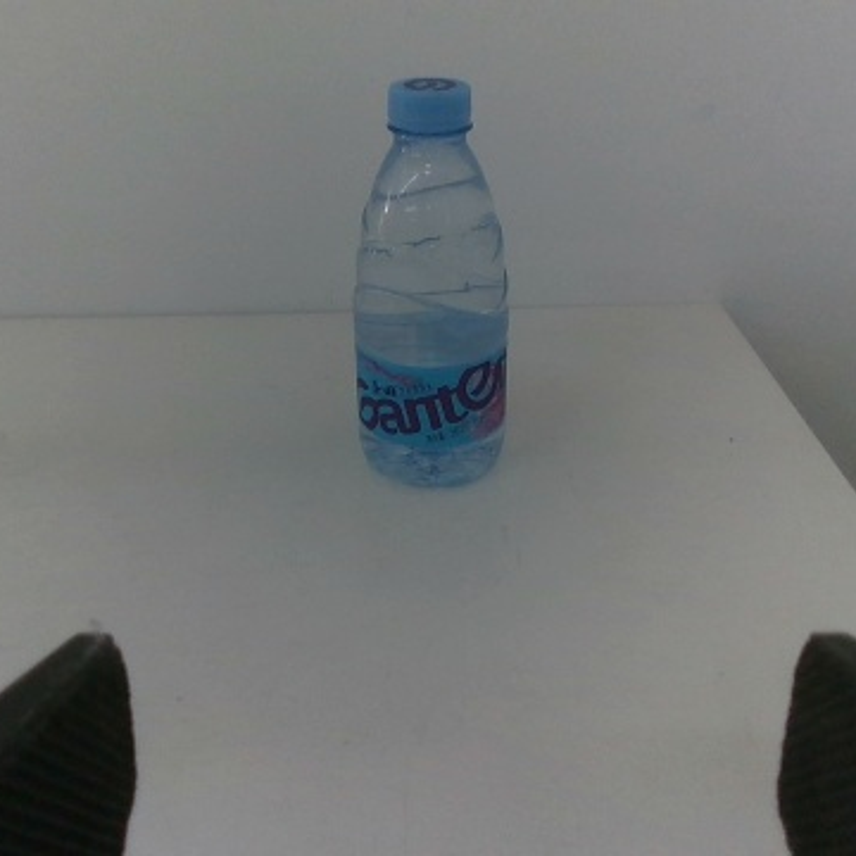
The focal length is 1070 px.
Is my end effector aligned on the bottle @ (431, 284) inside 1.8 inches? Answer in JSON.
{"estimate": true}
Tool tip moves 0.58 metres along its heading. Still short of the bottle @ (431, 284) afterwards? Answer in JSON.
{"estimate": false}
